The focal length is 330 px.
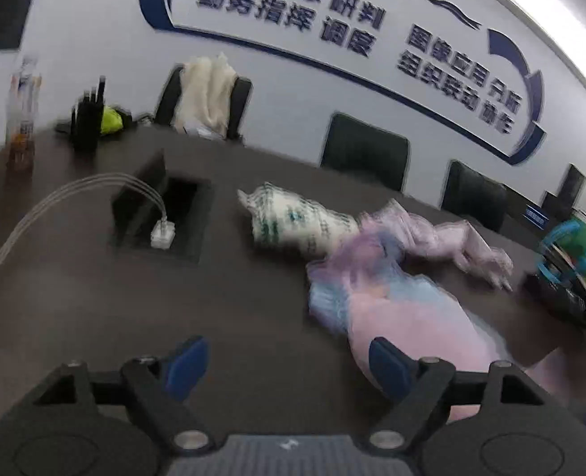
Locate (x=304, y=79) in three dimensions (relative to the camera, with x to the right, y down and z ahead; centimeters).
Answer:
(8.9, -122.4, 236.2)

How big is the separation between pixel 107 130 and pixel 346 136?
1.245 meters

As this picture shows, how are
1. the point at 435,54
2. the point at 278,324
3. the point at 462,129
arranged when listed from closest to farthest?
1. the point at 278,324
2. the point at 435,54
3. the point at 462,129

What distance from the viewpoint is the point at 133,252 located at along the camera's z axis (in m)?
0.366

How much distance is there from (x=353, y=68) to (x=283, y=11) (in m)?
0.706

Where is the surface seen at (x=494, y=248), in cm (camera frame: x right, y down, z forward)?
(71.6, 2.5, 102.6)

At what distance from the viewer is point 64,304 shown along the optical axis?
0.255 m

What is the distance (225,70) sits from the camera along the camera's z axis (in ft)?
5.283

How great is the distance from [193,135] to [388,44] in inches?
82.24

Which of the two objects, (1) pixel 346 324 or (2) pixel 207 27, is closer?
(1) pixel 346 324

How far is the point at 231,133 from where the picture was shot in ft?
5.648

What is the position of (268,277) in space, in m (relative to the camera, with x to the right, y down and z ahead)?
(-0.031, 0.050, 0.414)

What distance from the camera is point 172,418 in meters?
0.062

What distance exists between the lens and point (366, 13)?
2136 mm

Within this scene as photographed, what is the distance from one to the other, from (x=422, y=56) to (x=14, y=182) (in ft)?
9.344

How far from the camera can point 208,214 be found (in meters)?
0.520

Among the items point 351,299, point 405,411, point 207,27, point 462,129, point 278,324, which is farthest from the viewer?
point 462,129

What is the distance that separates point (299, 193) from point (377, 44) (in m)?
2.184

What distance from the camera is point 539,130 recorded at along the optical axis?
2689mm

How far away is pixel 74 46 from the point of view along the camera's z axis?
1.900 metres

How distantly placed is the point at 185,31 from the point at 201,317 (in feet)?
8.200

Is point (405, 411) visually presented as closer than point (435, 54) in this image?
Yes

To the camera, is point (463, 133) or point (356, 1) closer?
point (356, 1)
